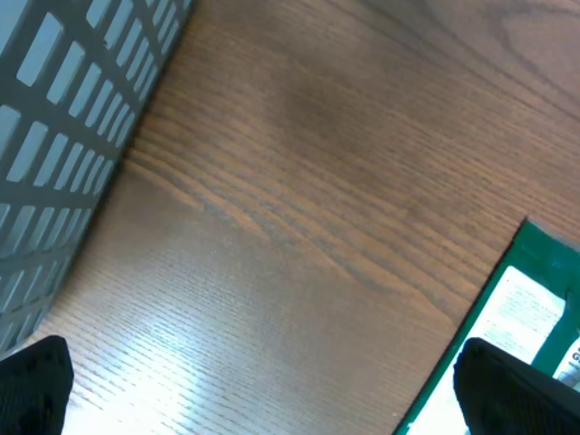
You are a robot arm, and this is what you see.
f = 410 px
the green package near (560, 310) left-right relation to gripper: right
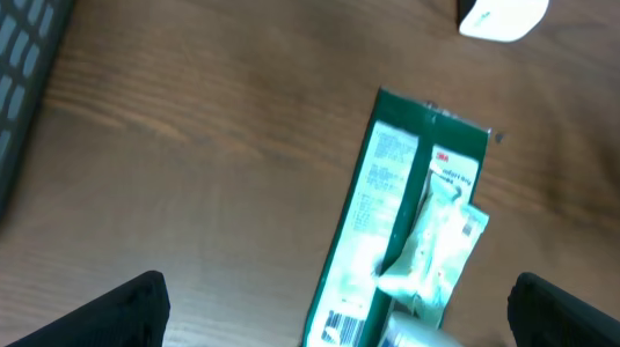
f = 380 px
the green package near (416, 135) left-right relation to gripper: right
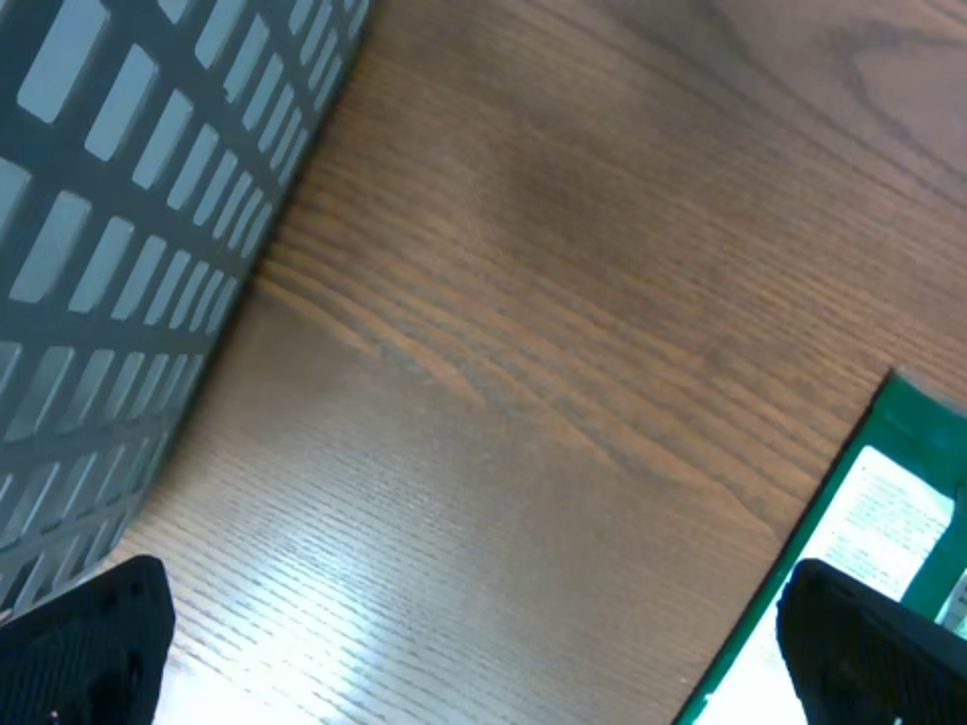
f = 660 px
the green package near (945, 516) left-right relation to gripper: right
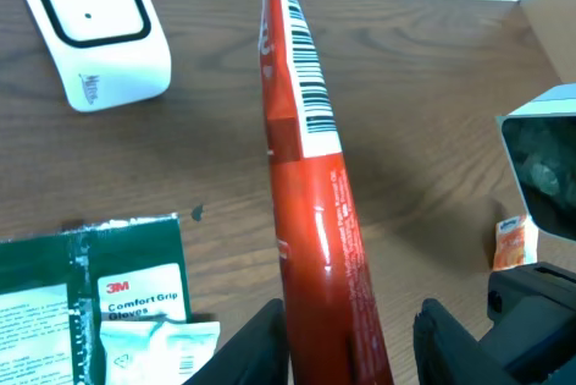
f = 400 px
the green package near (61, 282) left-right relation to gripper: left
